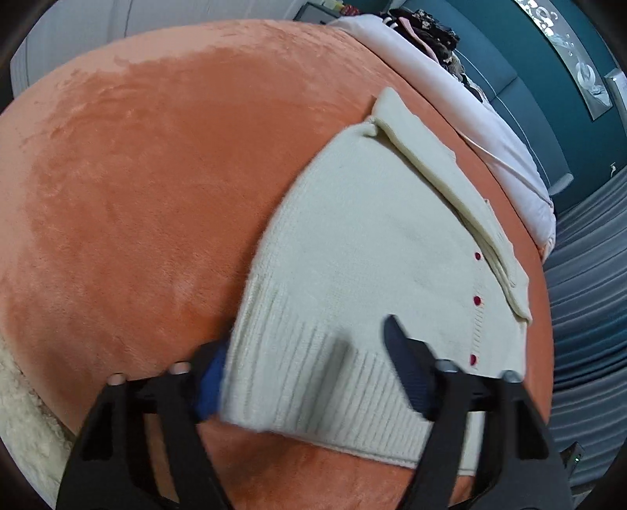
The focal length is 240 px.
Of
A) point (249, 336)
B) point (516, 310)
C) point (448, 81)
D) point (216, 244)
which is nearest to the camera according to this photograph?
point (249, 336)

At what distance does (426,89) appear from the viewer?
0.637 metres

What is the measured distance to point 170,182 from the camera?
121 mm

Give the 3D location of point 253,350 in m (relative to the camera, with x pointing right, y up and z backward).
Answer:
(-0.025, -0.040, -0.093)

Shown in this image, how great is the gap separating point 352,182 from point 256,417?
17.8cm

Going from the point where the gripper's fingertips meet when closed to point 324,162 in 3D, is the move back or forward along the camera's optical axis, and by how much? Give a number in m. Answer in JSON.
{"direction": "forward", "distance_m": 0.050}

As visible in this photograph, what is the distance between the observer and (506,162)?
0.736 m

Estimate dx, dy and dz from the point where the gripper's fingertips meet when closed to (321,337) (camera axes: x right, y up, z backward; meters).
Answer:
(0.005, -0.009, 0.006)

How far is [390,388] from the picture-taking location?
13.3 centimetres

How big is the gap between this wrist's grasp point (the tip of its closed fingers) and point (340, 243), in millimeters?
54

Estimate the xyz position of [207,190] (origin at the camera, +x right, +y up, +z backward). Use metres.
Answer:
(-0.064, 0.039, -0.133)

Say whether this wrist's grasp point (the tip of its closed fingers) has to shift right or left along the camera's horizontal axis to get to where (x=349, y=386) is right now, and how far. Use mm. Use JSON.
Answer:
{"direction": "right", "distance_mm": 21}

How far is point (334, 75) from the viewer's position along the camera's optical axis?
1.014 ft

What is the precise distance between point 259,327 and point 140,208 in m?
0.092

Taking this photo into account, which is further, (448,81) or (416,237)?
(448,81)

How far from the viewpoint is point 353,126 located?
0.235 meters

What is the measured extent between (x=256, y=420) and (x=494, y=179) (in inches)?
44.55

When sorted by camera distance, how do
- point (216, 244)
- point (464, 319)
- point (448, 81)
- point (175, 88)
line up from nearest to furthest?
point (216, 244), point (175, 88), point (464, 319), point (448, 81)

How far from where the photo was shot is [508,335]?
0.278 meters

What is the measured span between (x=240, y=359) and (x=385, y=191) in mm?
191

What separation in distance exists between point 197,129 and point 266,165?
0.061 meters

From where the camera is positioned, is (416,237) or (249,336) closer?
(249,336)

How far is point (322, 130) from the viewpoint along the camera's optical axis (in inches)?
8.68

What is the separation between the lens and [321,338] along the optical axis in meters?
0.124

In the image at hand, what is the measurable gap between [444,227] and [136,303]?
29.8cm

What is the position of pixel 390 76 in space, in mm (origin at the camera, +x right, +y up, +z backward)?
(220, 513, -527)

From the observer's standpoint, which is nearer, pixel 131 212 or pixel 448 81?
pixel 131 212
